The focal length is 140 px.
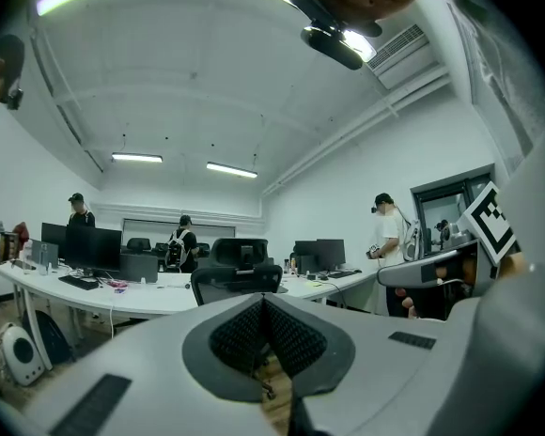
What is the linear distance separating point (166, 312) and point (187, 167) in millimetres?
4030

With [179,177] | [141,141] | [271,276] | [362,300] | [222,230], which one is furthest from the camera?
[222,230]

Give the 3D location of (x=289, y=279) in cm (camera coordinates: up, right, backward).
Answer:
(-69.4, 20.2, -151.8)

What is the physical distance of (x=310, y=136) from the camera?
2898 millimetres

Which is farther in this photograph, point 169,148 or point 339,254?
point 169,148

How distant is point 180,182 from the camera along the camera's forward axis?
3606mm

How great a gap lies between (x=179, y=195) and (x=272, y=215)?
2901mm

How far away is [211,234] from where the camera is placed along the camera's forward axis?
4.227 m

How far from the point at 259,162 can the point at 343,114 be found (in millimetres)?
2326

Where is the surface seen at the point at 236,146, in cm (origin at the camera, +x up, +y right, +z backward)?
(173.3, -84.5, -313.7)

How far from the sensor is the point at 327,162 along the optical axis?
2.830 metres

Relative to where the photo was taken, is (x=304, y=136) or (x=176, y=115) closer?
(x=176, y=115)

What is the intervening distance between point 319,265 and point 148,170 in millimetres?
4834

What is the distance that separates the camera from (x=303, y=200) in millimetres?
3394

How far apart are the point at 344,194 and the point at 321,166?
89.8cm

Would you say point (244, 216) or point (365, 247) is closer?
point (365, 247)

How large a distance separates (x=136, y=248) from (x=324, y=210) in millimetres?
3280

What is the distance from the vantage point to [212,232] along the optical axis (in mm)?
4253

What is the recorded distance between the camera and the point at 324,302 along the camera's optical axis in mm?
1107

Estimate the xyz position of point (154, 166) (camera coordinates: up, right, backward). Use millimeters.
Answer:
(1516, -3342, -3194)

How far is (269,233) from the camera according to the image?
15.120 feet

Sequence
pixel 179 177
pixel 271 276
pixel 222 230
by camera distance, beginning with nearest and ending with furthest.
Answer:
1. pixel 271 276
2. pixel 179 177
3. pixel 222 230

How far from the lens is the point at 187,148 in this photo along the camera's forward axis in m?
2.956
